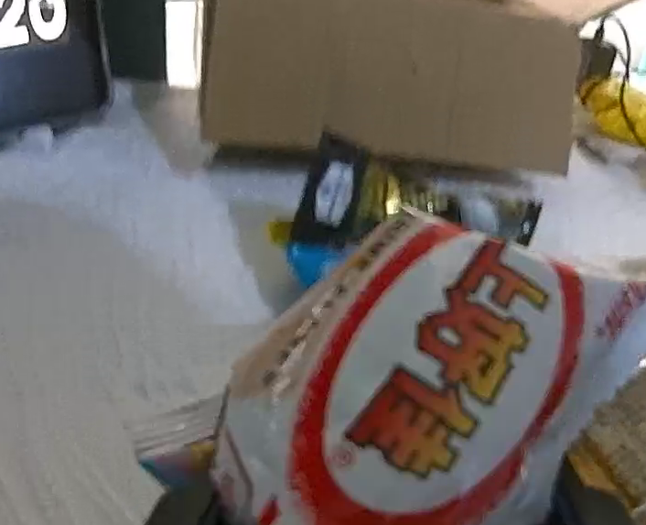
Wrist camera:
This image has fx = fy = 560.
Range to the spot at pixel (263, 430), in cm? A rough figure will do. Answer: ~9 centimeters.
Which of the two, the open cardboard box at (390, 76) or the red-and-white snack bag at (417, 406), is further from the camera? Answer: The open cardboard box.
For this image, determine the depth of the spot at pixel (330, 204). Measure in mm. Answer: ~259 millimeters.
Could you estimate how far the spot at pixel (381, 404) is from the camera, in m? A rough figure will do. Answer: ~0.08 meters.
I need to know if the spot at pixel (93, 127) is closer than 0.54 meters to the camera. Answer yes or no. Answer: Yes.
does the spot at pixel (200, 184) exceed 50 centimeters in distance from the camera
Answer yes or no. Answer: No.
